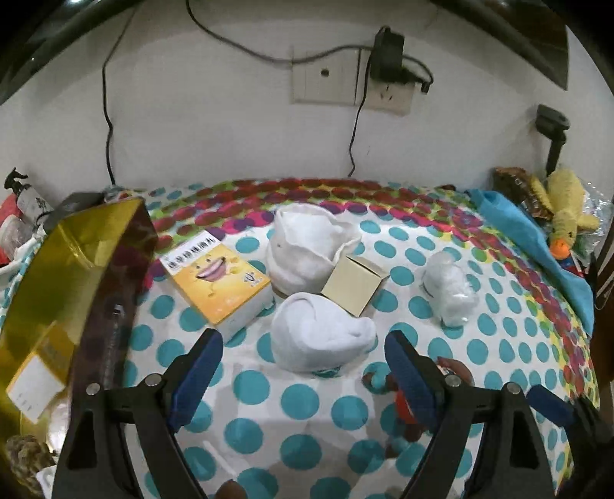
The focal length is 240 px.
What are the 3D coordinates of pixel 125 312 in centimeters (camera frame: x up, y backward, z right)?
(-3.9, -14.9, -14.3)

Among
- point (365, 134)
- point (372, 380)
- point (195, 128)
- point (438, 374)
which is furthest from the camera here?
point (365, 134)

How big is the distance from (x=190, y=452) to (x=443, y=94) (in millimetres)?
485

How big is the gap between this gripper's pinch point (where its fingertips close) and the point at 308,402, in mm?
53

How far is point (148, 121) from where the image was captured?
23.8 cm

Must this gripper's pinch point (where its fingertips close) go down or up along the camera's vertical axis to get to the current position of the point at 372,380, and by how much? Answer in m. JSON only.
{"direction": "down", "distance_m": 0.044}

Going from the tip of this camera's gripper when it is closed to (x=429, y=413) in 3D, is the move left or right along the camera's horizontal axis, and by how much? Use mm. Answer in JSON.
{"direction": "right", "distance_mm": 44}

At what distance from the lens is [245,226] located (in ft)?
0.819

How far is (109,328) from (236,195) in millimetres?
224

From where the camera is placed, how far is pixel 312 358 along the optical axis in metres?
0.116

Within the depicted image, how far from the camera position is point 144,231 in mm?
196

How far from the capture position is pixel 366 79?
0.228 meters

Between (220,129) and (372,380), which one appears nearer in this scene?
(372,380)

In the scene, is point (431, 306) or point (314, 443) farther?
point (431, 306)

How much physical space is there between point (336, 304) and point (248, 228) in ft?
0.492

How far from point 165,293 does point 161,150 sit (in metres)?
0.234

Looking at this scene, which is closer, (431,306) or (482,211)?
(431,306)

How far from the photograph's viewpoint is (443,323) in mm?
165

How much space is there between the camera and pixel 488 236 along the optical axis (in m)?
0.267

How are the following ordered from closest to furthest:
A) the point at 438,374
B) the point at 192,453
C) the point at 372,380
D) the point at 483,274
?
the point at 438,374, the point at 192,453, the point at 372,380, the point at 483,274

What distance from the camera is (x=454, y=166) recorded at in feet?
1.076

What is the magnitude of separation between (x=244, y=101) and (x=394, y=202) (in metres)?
0.245

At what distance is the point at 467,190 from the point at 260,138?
387 millimetres

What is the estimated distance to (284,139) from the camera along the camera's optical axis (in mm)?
294

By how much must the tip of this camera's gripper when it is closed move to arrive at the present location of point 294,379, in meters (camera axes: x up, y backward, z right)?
(-0.041, -0.012, -0.005)

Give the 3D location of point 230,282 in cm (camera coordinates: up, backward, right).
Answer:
(-1.2, -15.9, -5.1)

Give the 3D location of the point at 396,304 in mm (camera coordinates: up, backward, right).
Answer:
(-34, -186, 79)
